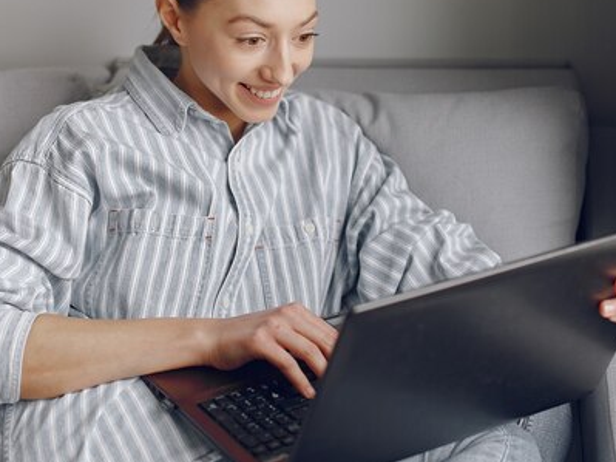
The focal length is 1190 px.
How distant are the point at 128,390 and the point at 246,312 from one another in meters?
0.21

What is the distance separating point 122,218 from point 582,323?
0.55 meters

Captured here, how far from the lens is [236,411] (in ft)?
3.75

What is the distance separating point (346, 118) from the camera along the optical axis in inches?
60.9

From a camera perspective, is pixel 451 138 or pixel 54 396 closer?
pixel 54 396

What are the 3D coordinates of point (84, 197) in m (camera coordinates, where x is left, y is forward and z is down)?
(0.25, 1.34, -0.04)

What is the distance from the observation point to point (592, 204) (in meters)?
1.64

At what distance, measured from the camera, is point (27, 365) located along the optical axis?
4.04 ft

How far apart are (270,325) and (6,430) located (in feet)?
1.00

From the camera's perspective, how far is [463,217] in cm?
153

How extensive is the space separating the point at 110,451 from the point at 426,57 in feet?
2.90

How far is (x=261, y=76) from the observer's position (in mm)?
1349

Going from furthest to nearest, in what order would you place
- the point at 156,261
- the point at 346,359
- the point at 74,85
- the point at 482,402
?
1. the point at 74,85
2. the point at 156,261
3. the point at 482,402
4. the point at 346,359

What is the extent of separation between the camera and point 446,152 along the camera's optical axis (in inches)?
61.4

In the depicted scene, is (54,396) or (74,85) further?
(74,85)

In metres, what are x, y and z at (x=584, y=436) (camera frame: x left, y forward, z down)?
(-0.32, 1.39, 0.24)

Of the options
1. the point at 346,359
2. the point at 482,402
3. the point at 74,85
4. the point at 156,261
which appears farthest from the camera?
the point at 74,85

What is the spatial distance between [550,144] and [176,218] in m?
0.52

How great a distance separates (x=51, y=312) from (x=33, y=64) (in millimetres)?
738

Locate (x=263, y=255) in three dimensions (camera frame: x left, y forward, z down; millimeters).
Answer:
(53, 1417, 29)

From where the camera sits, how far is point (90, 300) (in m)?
1.37

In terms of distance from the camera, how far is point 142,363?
1.25 meters

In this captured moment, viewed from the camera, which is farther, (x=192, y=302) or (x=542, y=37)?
(x=542, y=37)
